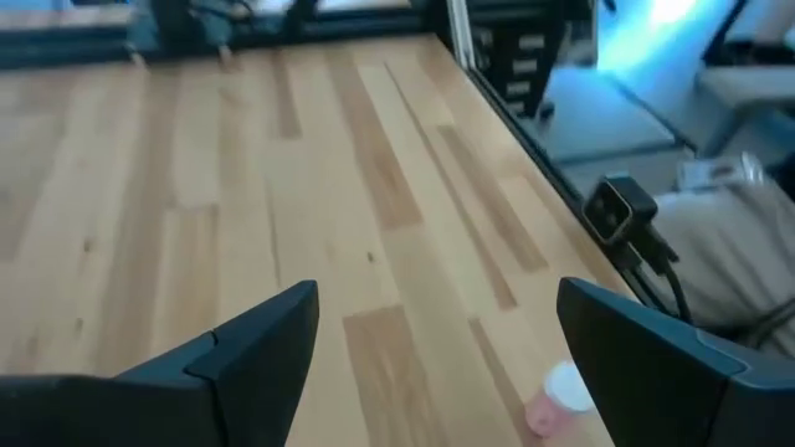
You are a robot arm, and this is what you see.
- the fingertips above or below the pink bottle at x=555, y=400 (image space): above
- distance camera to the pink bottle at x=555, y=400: 8.3 inches
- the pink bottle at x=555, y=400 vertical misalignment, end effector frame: 4.1 inches down
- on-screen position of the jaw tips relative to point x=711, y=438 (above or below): above
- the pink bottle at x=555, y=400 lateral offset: 2.8 inches to the right
